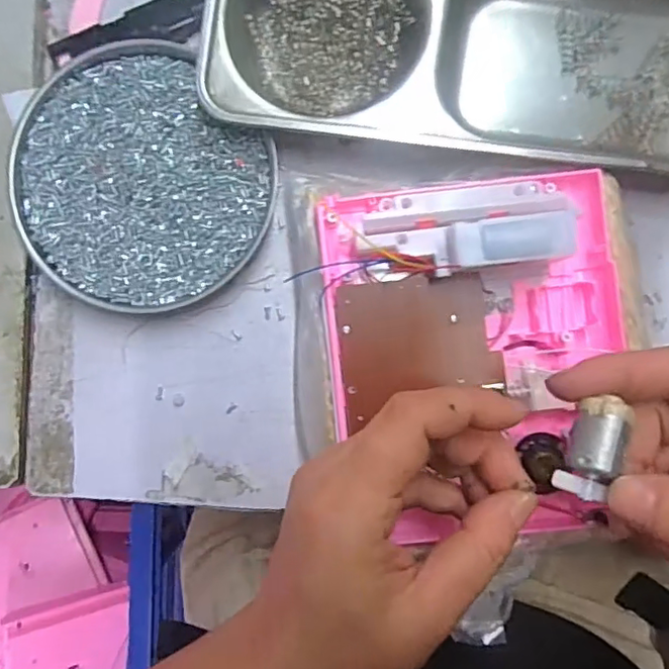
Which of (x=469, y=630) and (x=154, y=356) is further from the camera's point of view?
(x=154, y=356)

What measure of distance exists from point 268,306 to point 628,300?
0.175 metres

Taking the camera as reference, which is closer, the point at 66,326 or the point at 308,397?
the point at 308,397

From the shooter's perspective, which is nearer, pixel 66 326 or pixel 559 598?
pixel 66 326

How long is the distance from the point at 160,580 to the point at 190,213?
43.1 centimetres

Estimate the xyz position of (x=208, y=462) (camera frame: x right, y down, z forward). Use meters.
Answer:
(-0.069, 0.070, 0.321)

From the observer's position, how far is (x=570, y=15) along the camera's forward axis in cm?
32.0

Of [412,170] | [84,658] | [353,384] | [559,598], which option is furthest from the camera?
[84,658]

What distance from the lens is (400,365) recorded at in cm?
28.3

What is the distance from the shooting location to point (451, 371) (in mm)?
283

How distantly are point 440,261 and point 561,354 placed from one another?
0.249ft

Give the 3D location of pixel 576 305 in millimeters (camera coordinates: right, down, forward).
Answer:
(115, -14, 291)

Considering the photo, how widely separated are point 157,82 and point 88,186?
0.213 ft

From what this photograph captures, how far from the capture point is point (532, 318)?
0.292m

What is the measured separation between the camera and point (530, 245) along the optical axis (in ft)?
0.828

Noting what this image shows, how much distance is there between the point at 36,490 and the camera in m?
0.320

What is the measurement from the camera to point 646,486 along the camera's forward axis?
19.8cm

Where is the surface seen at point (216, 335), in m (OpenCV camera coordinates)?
(-0.065, 0.000, 0.323)

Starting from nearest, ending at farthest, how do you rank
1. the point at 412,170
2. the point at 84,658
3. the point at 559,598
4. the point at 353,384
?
the point at 353,384, the point at 412,170, the point at 559,598, the point at 84,658

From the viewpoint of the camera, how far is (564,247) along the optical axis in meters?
0.252

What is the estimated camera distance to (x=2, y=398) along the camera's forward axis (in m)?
0.312

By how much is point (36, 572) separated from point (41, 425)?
1.251 feet

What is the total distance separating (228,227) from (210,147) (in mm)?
43
